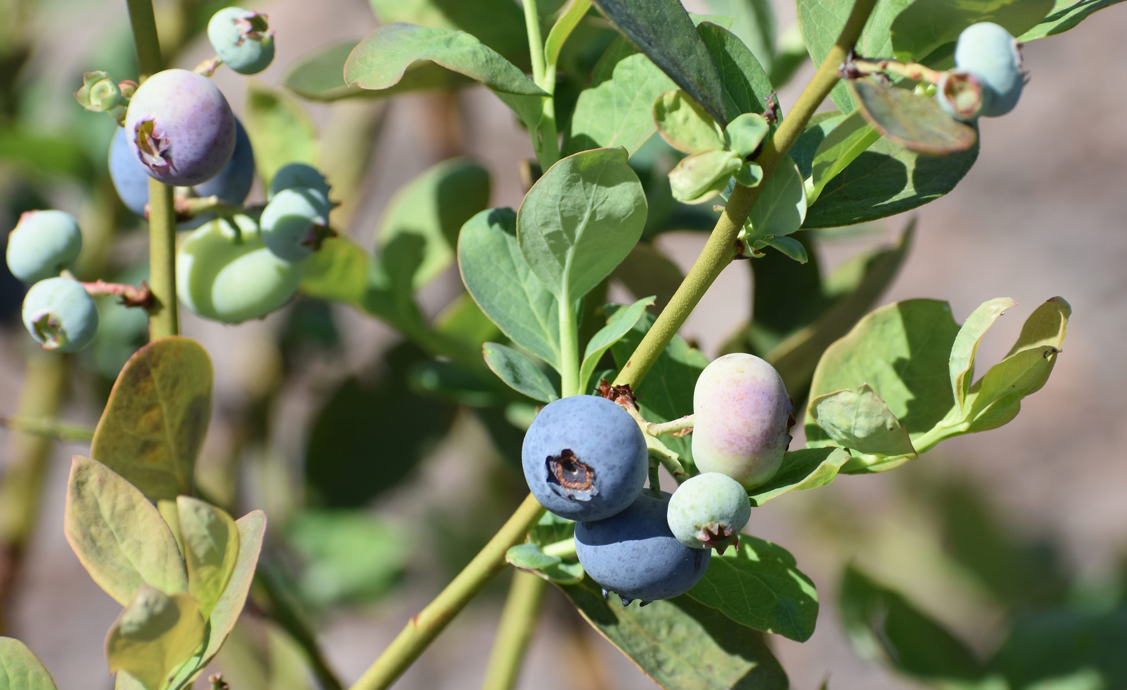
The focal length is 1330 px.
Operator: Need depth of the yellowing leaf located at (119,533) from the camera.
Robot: 15.3 cm
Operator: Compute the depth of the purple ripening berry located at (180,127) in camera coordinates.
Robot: 14.9 cm
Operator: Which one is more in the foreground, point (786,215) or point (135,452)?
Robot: point (786,215)
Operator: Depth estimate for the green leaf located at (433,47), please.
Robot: 14.7 cm
